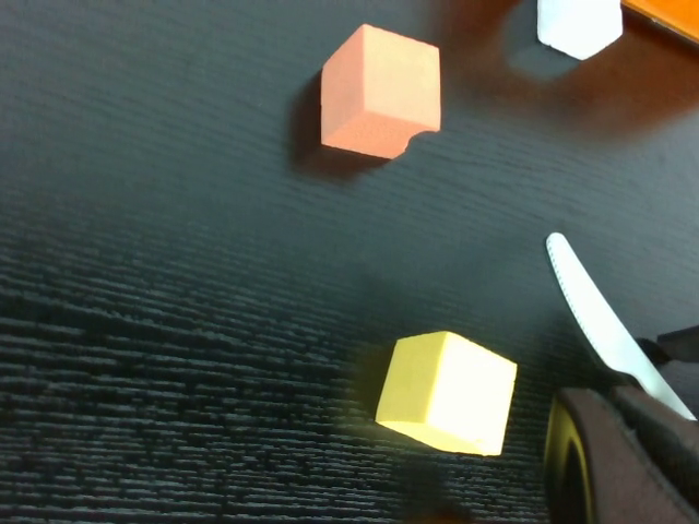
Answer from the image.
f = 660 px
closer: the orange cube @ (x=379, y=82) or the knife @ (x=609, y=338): The orange cube
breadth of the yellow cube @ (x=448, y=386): 0.050 metres
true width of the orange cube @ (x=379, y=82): 0.051 metres
